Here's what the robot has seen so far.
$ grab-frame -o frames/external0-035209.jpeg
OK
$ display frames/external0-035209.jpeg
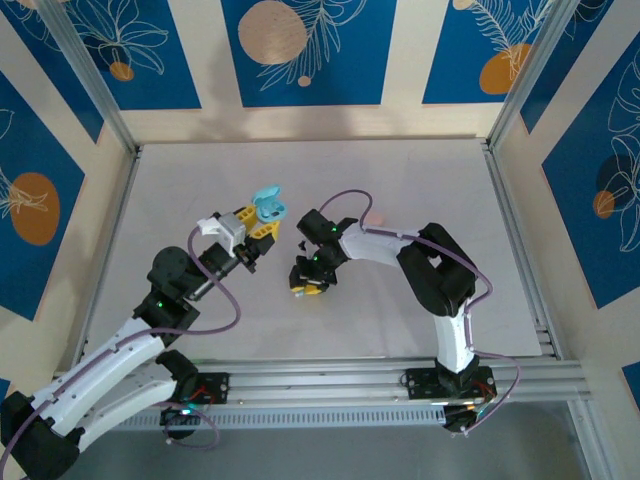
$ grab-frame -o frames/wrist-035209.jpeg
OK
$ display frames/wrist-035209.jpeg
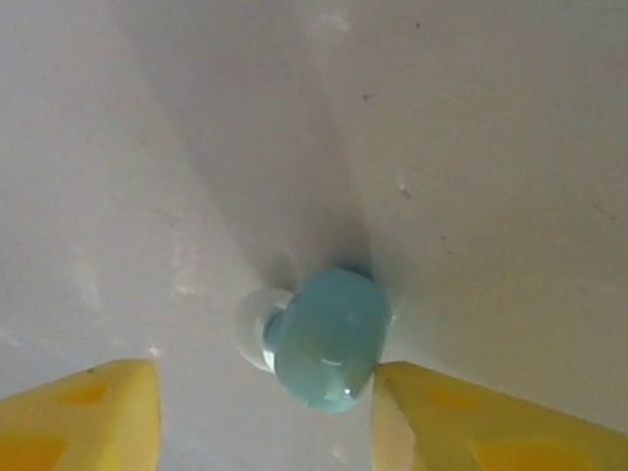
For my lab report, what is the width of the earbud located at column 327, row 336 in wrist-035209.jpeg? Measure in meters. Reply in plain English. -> I'd say 0.018 meters.
